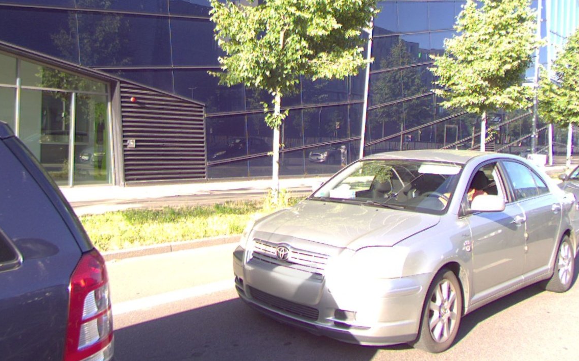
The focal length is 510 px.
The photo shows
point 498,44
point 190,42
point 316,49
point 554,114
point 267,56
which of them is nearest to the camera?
point 267,56

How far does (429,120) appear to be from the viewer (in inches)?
951

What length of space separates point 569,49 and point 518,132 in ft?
24.7

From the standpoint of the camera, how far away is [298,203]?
4723mm

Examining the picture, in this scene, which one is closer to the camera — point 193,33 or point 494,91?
point 193,33

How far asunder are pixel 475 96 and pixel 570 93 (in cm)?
1057

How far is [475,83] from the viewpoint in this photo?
16478mm

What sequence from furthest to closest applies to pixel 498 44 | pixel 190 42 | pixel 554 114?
1. pixel 554 114
2. pixel 498 44
3. pixel 190 42

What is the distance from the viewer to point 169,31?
13.1m

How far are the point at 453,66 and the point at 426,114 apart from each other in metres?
6.65

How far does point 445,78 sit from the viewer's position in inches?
705

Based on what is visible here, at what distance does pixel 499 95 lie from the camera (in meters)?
16.3

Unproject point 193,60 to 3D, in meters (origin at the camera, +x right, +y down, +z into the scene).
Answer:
(-2.69, -3.20, 13.75)

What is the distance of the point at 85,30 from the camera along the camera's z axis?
11.3 meters

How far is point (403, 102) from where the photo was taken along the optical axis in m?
22.3

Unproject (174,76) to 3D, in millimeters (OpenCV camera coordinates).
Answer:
(-3128, -2740, 13424)

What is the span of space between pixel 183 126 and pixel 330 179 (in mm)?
9185

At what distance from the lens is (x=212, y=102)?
14373 mm

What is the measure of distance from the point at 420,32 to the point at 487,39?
19.2 ft

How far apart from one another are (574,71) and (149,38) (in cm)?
2121

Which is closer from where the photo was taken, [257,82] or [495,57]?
[257,82]

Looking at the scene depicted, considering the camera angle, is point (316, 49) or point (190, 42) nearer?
point (316, 49)

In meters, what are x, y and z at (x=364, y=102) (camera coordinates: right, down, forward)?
(2.84, -2.92, 20.14)
